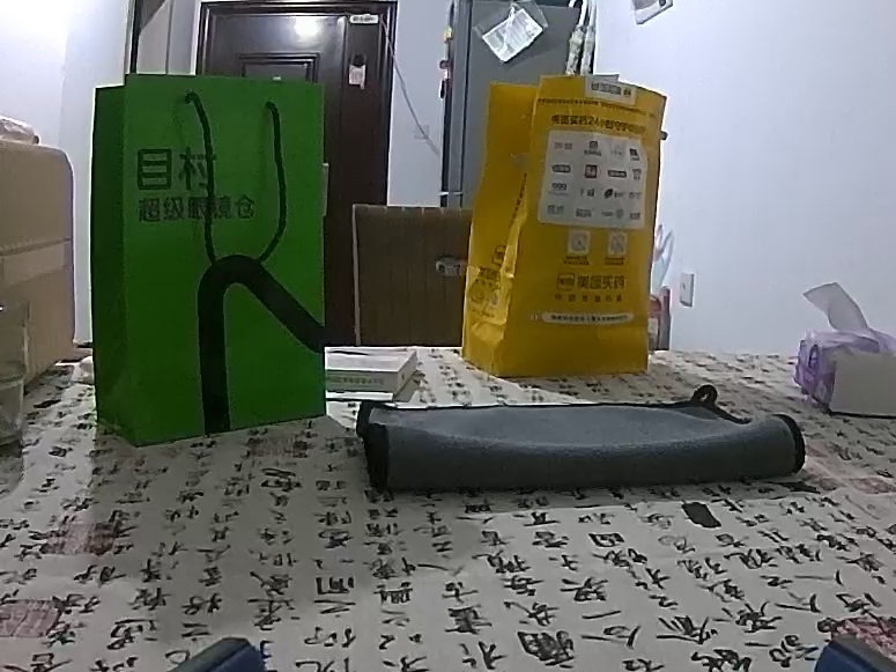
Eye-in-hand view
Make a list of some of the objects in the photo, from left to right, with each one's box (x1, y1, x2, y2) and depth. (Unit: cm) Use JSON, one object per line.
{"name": "green paper bag", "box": [91, 75, 325, 444], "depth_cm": 58.2}
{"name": "brown chair", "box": [353, 205, 472, 346], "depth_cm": 157.1}
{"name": "gray rolled mat", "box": [357, 386, 806, 490], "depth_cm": 56.5}
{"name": "yellow bag", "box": [462, 76, 666, 377], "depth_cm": 83.3}

